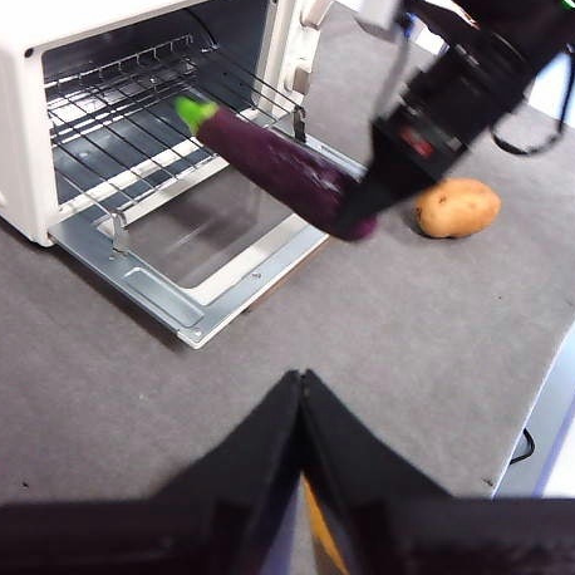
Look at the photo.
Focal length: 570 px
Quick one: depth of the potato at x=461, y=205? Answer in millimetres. Around 583mm.
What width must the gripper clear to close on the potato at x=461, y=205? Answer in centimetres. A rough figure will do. Around 6cm.
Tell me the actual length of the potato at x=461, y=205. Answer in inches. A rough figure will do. Around 4in.
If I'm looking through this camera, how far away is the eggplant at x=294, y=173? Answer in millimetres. Around 382mm.
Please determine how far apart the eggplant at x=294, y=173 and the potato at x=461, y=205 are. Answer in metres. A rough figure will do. Around 0.26m.
